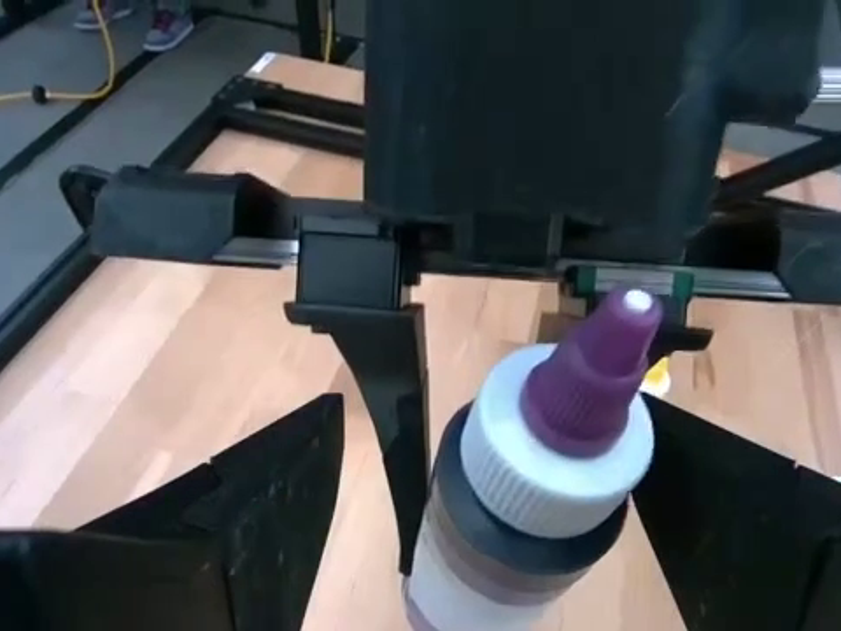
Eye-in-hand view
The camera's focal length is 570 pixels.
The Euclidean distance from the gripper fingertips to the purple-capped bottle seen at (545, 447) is 2.9 centimeters.
